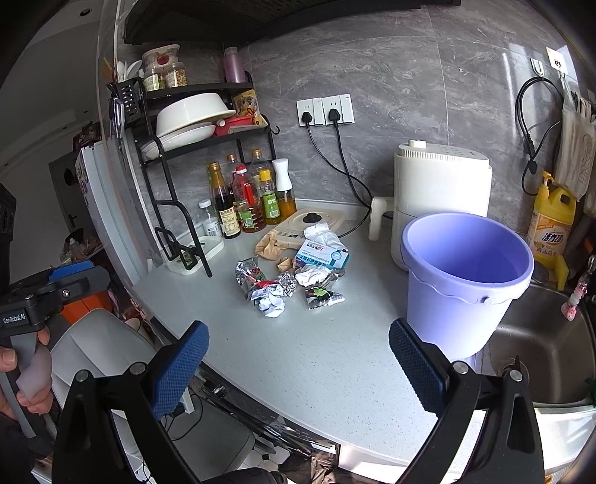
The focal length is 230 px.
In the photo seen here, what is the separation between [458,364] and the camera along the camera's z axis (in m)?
0.063

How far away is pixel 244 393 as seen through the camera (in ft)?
1.000

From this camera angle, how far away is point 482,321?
0.194 m

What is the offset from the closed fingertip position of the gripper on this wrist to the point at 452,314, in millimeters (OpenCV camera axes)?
(173, 30, 81)

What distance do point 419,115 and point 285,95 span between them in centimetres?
40.8

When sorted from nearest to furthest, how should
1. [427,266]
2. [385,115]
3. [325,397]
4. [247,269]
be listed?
[427,266] → [325,397] → [247,269] → [385,115]

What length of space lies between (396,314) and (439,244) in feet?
0.467

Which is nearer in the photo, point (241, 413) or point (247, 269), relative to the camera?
point (247, 269)

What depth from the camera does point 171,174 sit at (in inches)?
23.57

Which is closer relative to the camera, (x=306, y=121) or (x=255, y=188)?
(x=306, y=121)

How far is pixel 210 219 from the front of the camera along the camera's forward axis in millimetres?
707

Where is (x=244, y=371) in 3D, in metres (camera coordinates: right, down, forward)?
(-0.083, 0.182, 0.318)

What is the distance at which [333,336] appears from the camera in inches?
14.05

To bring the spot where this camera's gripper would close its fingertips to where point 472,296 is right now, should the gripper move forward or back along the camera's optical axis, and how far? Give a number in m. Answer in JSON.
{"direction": "forward", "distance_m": 0.045}

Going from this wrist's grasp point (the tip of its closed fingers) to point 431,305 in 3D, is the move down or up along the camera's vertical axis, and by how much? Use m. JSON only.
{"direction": "down", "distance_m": 0.023}

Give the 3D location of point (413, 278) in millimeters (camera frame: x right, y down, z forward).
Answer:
(142, 29, 256)

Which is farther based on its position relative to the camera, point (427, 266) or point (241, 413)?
point (241, 413)

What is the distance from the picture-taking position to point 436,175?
31.6 cm

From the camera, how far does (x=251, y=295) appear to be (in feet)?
1.300

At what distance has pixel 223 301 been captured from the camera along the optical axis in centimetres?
46.9

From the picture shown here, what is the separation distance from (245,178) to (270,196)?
0.100 meters

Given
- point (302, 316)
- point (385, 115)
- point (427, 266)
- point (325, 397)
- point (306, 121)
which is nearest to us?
point (427, 266)

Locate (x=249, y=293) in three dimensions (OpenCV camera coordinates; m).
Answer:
(-0.085, 0.068, 0.393)

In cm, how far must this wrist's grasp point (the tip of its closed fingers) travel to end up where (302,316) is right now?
28.6

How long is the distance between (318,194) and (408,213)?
0.404m

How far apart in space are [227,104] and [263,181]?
34.3cm

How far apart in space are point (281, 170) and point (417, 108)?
0.445 m
